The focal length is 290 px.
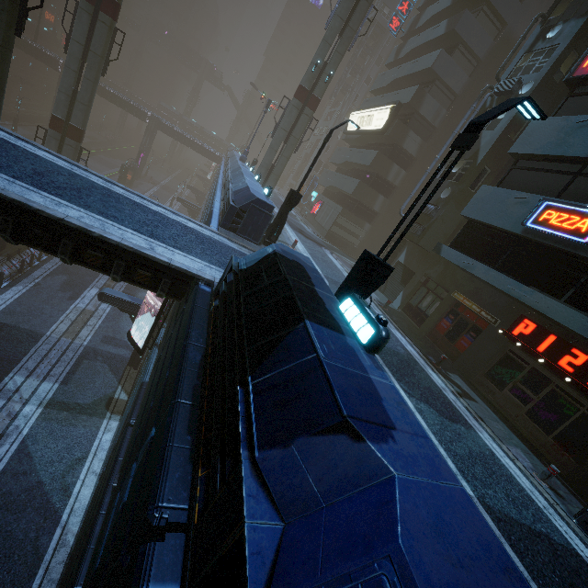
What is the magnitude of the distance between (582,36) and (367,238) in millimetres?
19617

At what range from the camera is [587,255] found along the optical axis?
8.84m

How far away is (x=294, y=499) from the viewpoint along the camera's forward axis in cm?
249

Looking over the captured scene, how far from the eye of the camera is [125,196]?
1035 centimetres

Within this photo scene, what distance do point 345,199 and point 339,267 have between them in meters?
14.9

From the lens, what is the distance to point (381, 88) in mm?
33156

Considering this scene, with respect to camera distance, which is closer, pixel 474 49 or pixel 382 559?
pixel 382 559

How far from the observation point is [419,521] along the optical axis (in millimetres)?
2104

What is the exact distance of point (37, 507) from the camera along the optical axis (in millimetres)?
11656

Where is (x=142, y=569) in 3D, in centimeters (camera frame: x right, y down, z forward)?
(-144, 263, 280)

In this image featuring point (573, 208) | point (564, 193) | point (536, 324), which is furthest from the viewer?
point (536, 324)

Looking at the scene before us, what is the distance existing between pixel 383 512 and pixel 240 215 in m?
12.9

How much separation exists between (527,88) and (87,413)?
28.3 metres

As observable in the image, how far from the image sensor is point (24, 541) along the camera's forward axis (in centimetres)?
1073

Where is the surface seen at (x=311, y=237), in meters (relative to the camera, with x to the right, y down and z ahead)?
(1.62, -5.10, 26.53)

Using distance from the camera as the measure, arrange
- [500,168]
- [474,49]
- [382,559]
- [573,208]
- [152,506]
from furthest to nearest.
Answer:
[474,49], [500,168], [573,208], [152,506], [382,559]

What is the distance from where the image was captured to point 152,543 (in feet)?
9.77

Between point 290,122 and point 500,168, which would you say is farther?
point 290,122

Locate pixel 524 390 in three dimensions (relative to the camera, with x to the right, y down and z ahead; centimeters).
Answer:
(923, 385, 1180)

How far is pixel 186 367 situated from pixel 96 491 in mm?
9399

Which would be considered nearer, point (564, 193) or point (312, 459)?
point (312, 459)

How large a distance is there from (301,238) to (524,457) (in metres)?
18.0

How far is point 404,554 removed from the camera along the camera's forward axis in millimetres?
1817
